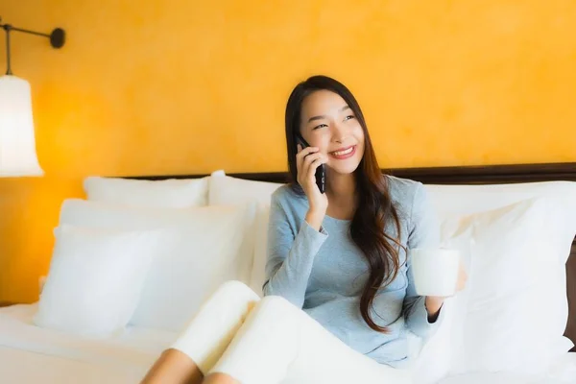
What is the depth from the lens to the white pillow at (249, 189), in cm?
216.4
